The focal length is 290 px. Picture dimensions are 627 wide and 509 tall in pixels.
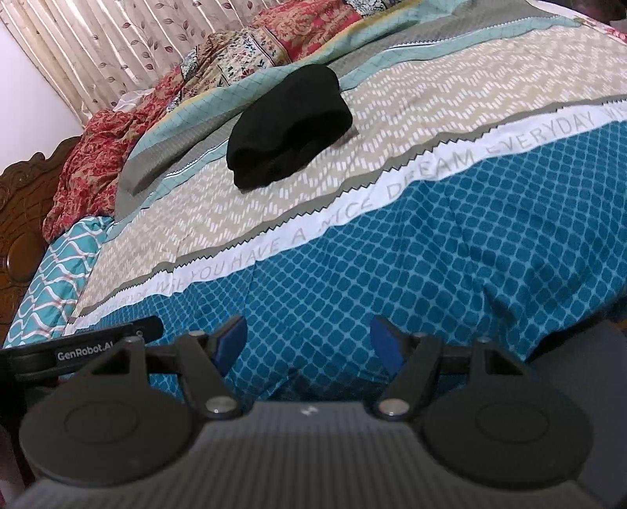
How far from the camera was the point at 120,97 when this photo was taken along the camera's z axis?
104.8 centimetres

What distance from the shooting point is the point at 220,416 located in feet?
0.174

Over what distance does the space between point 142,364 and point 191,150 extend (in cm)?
66.9

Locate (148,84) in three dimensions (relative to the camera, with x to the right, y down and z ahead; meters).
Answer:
(-0.762, -0.794, 1.035)

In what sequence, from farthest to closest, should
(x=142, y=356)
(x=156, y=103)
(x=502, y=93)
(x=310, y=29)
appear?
1. (x=156, y=103)
2. (x=310, y=29)
3. (x=502, y=93)
4. (x=142, y=356)

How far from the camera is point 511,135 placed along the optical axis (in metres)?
0.195

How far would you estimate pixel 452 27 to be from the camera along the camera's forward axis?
389 mm

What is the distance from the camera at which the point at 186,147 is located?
632mm

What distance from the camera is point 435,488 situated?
0.107 ft

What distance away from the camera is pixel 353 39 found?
0.492 m

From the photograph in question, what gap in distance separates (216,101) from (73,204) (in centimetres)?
64.3

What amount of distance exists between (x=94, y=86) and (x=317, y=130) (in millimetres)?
1463

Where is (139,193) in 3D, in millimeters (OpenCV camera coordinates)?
(-490, -175, 715)

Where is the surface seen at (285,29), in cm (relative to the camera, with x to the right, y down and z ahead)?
(-5.8, -50.6, 51.2)

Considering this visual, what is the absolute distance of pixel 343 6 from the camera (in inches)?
19.04

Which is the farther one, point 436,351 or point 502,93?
point 502,93

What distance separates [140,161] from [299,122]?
0.637 metres

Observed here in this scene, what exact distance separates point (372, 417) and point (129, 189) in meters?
0.895

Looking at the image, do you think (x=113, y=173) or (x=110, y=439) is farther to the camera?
(x=113, y=173)

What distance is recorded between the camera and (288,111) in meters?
0.301

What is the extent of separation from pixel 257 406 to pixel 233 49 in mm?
826

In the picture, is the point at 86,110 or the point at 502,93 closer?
the point at 502,93

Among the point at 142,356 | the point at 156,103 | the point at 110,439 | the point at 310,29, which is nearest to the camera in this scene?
the point at 110,439
